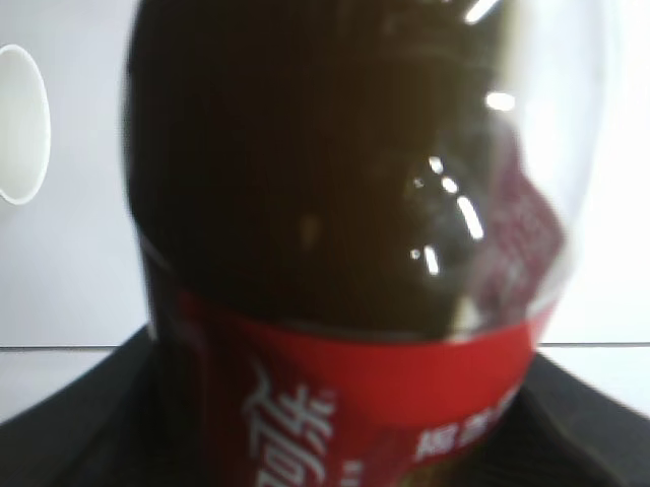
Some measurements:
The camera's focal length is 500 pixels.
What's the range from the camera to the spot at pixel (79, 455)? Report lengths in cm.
6.2 cm.

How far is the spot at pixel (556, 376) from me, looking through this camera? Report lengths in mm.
80 mm.

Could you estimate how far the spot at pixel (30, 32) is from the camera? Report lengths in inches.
12.6 in.

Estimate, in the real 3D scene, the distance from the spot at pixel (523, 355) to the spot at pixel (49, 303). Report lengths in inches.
13.6 in.

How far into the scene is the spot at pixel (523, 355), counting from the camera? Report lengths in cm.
8.7 cm.

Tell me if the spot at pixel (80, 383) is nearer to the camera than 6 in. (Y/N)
Y.

